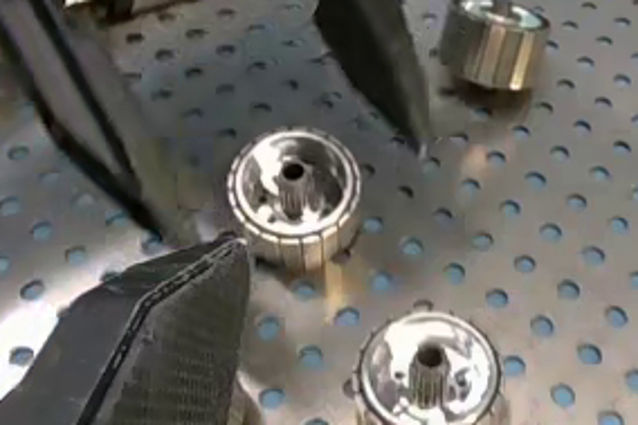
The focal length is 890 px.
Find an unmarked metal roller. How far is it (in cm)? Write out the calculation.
Pixel: (493, 43)
Edge pixels: (443, 32), (542, 53)
Apparent size = sqrt((542 - 443)**2 + (53 - 32)**2) = 101 px
Actual size ~ 3.5 cm
Distance from the camera = focal length * actual size / apparent size = 890 * 3.5 / 101 = 30.8 cm
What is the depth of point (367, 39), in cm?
24.1
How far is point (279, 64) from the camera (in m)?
0.31
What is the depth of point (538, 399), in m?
0.23
